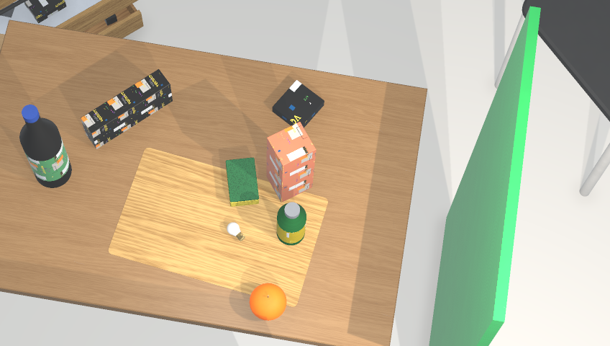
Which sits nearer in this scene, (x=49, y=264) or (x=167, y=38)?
(x=49, y=264)

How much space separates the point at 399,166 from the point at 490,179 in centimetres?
21.8

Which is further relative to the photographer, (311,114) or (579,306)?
(579,306)

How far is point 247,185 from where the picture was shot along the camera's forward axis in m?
2.72

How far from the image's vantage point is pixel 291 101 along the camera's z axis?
2.80 metres

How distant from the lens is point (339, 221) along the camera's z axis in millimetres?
2733

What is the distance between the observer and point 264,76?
2844mm

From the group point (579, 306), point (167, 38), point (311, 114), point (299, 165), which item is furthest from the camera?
point (167, 38)

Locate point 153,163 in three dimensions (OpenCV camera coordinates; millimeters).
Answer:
(-313, -20, 2765)

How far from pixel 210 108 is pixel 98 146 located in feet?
0.81

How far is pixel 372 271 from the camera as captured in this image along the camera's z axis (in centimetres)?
269.7

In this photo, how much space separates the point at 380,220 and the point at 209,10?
49.66 inches

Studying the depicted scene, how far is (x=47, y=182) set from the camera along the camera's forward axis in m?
2.71

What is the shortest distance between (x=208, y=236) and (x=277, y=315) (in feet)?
0.75

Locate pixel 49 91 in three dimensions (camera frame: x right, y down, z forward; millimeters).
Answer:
(-536, -170, 2816)

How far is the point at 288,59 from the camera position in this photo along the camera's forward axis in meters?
3.74

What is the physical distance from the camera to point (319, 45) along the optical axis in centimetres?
375.9
